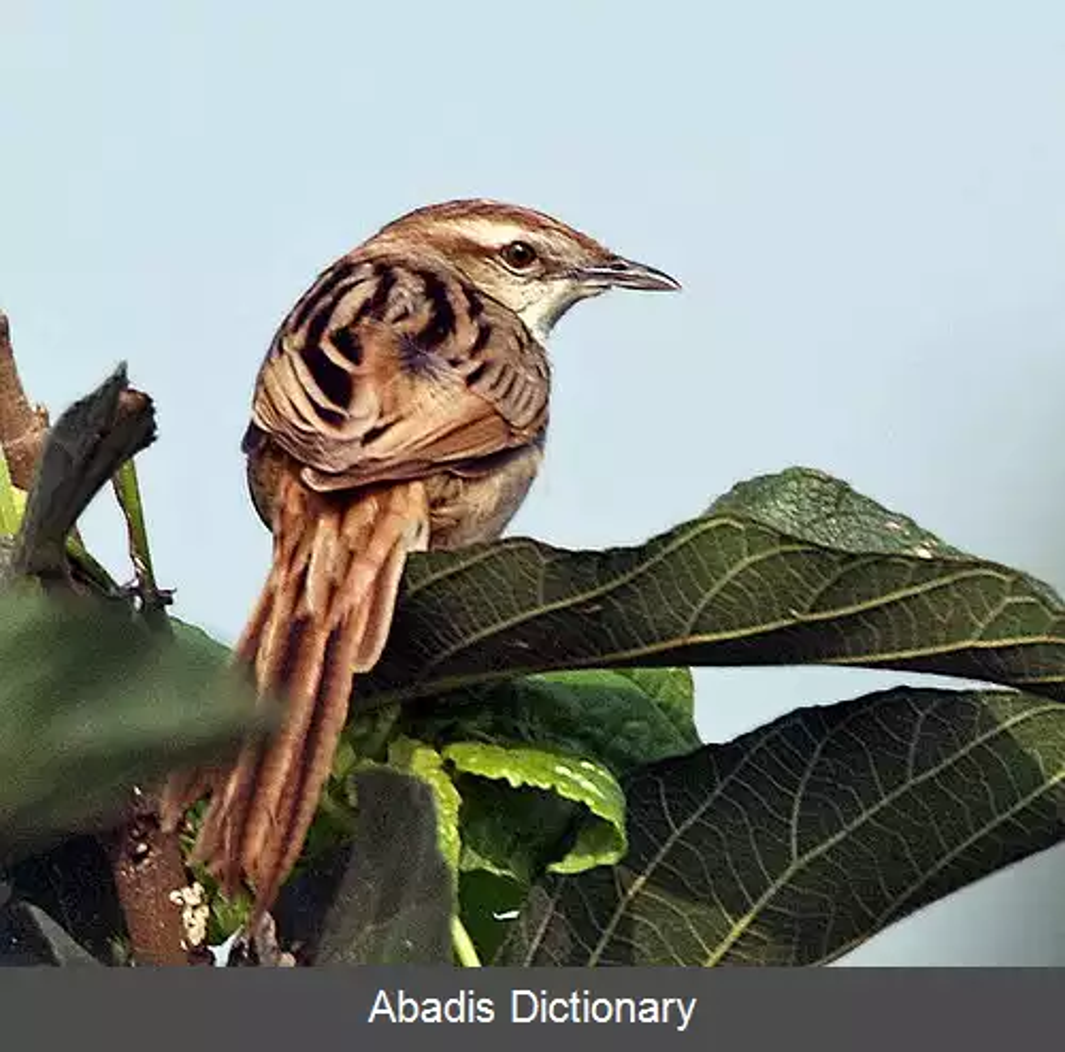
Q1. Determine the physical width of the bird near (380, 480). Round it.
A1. Somewhere near 6 centimeters.

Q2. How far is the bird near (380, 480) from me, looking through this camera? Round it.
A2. Estimated at 63 centimeters.

